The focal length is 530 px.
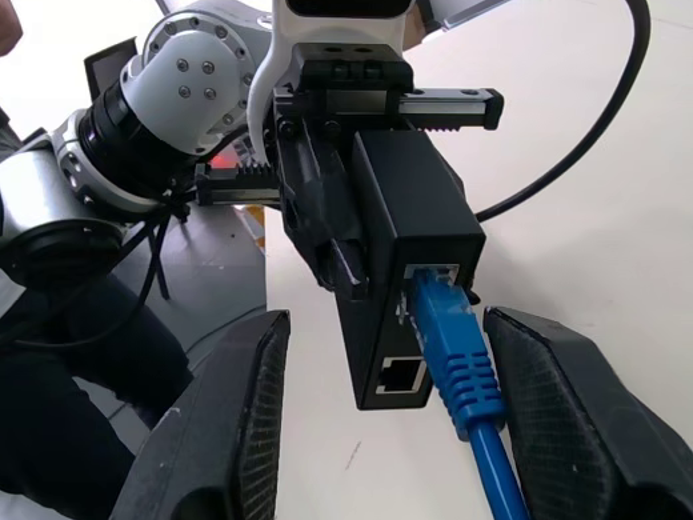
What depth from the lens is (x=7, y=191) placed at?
0.906 ft

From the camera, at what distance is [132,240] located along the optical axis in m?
0.31

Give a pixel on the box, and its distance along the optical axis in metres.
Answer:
(411,244), 0.103 metres

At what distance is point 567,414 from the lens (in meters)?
0.07

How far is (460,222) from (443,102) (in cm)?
7.2

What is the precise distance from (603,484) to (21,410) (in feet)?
2.29

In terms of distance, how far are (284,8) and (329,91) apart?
36mm

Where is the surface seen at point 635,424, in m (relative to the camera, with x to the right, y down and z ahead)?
(0.034, 0.020, 0.062)

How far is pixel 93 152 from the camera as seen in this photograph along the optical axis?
263 mm

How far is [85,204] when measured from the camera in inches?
11.04

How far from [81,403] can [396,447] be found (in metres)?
0.57

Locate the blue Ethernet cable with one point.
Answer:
[464, 371]

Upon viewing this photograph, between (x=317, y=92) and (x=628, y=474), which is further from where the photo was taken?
(x=317, y=92)

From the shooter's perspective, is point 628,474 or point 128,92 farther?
point 128,92

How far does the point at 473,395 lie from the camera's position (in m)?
0.09

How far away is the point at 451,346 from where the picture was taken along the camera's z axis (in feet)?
0.31

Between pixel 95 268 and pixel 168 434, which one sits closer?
pixel 168 434

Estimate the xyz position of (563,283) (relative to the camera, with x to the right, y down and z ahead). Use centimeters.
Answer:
(11.6, 1.3, 28.5)

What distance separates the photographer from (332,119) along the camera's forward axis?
6.00 inches
